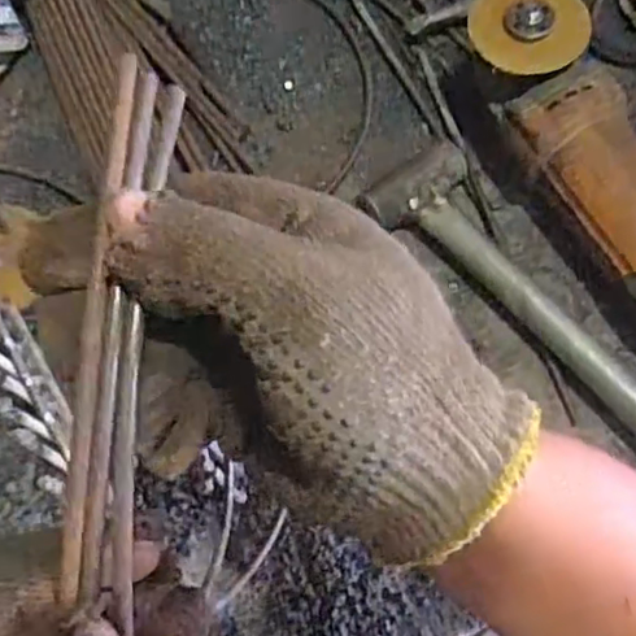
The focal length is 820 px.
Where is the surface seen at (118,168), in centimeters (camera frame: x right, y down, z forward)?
(-5.3, -4.0, 22.5)

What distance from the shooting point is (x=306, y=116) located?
574 millimetres

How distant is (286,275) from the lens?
203mm

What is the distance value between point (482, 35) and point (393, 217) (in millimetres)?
117

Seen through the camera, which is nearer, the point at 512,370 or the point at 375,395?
the point at 375,395

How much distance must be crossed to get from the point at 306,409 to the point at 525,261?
1.136 ft

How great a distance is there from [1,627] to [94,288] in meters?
0.096

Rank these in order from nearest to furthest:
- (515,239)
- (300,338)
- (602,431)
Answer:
(300,338) → (602,431) → (515,239)

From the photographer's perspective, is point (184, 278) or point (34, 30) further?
point (34, 30)

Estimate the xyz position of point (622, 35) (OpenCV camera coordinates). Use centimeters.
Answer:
(21.2, -19.6, 56.7)

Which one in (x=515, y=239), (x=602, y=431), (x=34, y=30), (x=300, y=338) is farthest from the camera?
(x=34, y=30)

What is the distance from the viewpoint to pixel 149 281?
0.206 m

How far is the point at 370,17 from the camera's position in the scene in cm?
59.9

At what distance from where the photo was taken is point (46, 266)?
0.218 meters

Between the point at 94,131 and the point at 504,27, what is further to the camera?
the point at 94,131

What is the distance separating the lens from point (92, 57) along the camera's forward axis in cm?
57.6

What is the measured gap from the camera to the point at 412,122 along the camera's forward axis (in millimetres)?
564

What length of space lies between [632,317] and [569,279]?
4.6 centimetres

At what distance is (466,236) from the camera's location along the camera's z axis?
0.500 meters

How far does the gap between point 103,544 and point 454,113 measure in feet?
1.433

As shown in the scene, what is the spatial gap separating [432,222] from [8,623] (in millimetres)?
355

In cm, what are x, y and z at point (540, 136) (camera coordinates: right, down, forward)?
(13.0, -10.5, 47.6)

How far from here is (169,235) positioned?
207 millimetres
